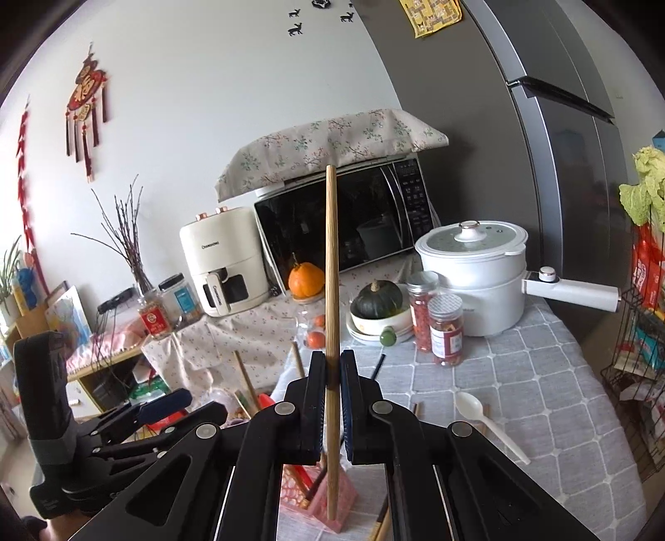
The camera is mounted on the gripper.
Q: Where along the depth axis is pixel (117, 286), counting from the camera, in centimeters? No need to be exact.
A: 83 centimeters.
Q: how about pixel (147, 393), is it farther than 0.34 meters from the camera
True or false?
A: True.
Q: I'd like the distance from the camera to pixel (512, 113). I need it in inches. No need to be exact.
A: 15 inches.
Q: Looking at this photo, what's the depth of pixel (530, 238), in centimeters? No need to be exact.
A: 50 centimeters.
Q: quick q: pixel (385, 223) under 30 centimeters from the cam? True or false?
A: False.
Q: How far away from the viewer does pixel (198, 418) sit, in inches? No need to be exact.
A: 6 inches.
